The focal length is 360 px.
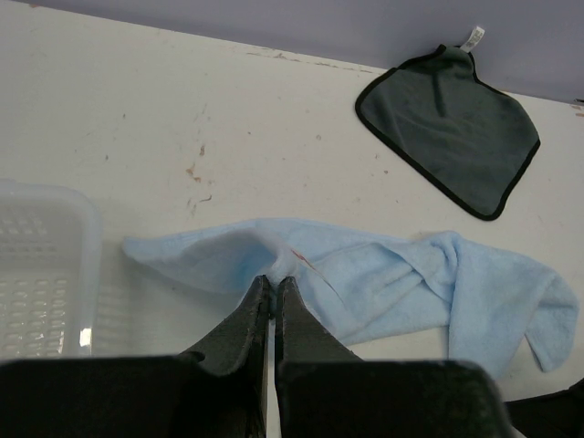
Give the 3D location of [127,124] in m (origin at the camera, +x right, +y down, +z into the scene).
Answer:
(-0.206, -0.118, 0.426)

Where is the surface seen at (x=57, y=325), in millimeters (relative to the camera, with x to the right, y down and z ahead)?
(-220, 94, 321)

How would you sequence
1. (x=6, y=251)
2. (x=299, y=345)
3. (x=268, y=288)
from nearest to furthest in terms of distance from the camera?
(x=299, y=345) < (x=268, y=288) < (x=6, y=251)

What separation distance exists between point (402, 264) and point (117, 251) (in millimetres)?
329

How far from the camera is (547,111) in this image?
0.688 meters

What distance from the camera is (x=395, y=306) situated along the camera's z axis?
427 mm

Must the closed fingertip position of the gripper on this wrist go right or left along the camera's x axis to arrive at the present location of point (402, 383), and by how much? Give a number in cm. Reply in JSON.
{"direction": "right", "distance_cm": 1.8}

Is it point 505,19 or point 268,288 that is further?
point 505,19

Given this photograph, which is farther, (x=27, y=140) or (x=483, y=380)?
(x=27, y=140)

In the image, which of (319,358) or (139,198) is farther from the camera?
(139,198)

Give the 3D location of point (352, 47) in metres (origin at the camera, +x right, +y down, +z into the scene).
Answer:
(0.090, -0.285, 0.579)

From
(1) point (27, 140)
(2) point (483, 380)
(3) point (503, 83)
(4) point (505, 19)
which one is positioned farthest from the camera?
(3) point (503, 83)

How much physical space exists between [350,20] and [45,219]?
487 millimetres

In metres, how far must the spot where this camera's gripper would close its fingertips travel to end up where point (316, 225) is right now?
0.295

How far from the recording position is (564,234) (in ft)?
1.846

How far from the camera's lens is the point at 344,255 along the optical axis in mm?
434

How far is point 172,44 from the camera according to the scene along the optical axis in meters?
0.494

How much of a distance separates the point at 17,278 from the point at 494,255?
0.547 meters

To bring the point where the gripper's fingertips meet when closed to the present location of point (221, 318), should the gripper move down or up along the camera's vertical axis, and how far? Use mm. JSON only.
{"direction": "down", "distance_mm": 75}

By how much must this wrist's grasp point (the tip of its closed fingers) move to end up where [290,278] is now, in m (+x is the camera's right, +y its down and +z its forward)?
(0.005, -0.002, -0.010)

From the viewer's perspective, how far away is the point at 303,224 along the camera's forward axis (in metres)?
0.438

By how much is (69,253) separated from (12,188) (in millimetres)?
78

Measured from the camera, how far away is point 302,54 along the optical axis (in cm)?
55.9

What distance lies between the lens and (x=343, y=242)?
44.3 centimetres

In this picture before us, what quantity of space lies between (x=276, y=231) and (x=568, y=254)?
18.34 inches

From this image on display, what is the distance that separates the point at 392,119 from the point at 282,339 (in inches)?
20.33

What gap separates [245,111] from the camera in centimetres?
48.3
